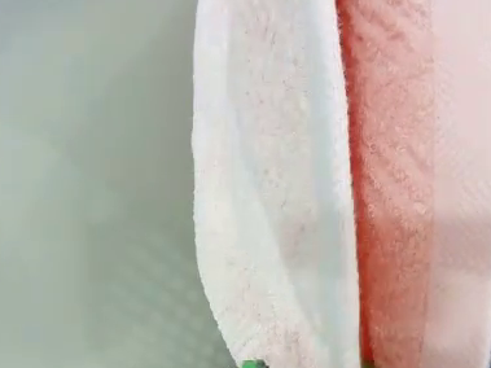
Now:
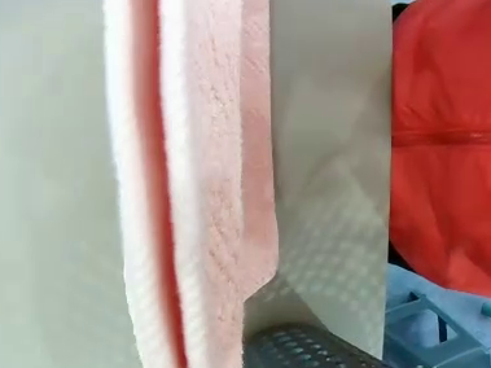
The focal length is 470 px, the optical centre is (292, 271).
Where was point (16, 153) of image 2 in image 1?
[69, 158]
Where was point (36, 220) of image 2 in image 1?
[89, 225]
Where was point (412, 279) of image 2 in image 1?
hidden
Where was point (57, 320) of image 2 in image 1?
[107, 325]
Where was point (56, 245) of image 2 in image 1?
[108, 250]
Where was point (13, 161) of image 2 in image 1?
[66, 165]
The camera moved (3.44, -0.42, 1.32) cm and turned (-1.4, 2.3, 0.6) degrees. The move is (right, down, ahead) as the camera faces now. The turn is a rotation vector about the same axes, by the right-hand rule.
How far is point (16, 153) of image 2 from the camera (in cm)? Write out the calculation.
Match in image 1: (69, 158)
Lens distortion: too large to triangulate
Estimated depth ≈ 41.7 cm
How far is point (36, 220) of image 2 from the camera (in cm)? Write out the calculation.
Match in image 1: (89, 225)
Lens distortion: too large to triangulate
Estimated depth ≈ 44.1 cm
